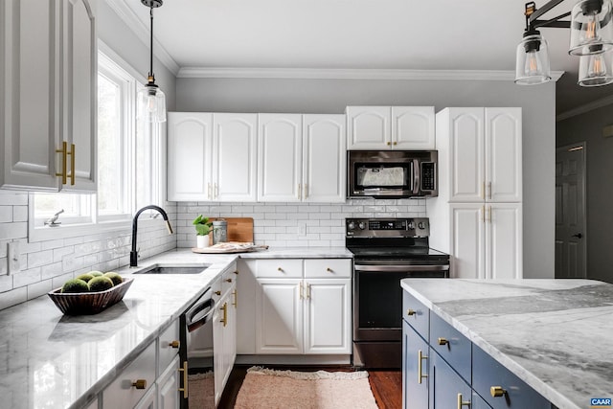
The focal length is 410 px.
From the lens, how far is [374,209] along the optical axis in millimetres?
3973

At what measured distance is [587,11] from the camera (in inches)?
49.1

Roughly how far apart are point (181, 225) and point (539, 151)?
351cm

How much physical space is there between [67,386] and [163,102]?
1.51 metres

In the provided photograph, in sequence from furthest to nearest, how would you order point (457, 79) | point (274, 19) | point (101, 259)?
1. point (457, 79)
2. point (274, 19)
3. point (101, 259)

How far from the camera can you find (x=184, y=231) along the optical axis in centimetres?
390

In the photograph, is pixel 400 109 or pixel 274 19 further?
pixel 400 109

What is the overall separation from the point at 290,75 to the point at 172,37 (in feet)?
3.76

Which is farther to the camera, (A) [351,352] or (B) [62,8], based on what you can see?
(A) [351,352]

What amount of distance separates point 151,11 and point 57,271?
4.85ft

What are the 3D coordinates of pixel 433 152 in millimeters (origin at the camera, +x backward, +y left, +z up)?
(-3592, -1101, 449)

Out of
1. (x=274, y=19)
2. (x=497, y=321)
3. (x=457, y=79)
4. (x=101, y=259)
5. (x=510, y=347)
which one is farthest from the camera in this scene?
(x=457, y=79)

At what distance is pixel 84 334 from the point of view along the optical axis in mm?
1285

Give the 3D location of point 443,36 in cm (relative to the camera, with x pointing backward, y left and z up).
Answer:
(-315, -105, 128)

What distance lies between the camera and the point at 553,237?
3.99 metres

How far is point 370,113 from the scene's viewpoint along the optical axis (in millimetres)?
3586

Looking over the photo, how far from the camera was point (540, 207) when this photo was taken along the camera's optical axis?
4.00 metres

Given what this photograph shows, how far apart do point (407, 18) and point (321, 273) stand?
78.2 inches

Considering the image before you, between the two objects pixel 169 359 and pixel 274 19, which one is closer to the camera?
pixel 169 359

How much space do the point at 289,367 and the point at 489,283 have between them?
6.44 feet

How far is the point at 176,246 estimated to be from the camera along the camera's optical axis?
12.8 ft

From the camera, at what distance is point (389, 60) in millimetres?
3670

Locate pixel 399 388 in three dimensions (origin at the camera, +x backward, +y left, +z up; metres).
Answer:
(-2.99, -0.68, -1.33)
